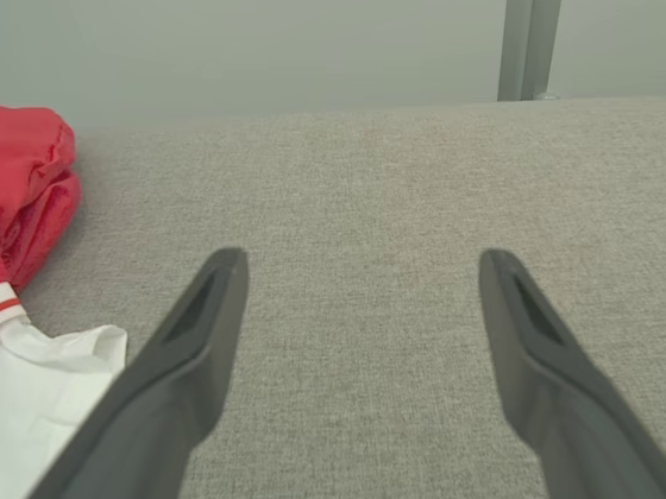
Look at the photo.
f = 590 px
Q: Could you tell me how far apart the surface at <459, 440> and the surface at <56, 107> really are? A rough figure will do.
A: Somewhere around 29 in.
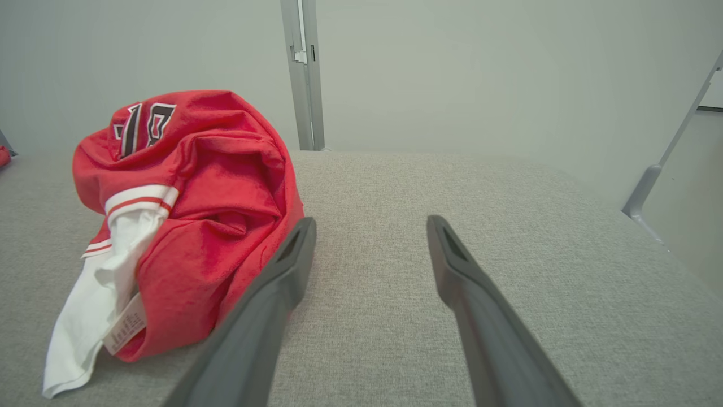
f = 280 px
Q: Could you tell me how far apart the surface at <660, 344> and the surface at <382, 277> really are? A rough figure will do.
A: Somewhere around 8 in.
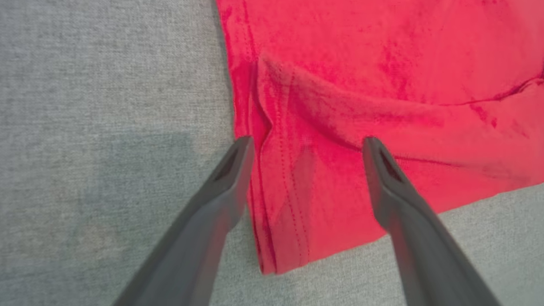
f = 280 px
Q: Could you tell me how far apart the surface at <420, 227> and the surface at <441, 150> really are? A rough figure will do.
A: Somewhere around 5 in.
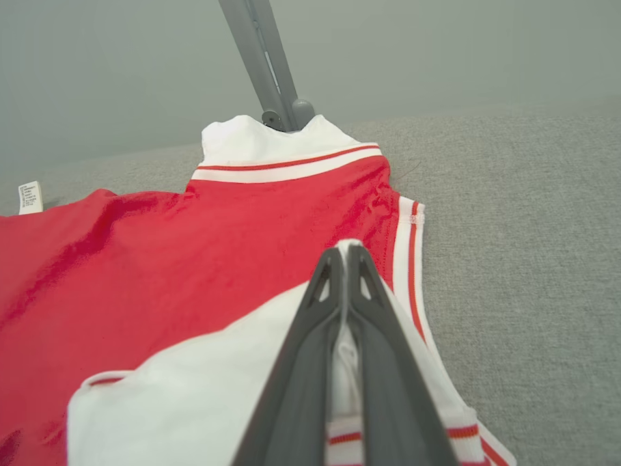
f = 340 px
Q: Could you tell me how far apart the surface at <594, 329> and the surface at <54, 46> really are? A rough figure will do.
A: Somewhere around 33 in.
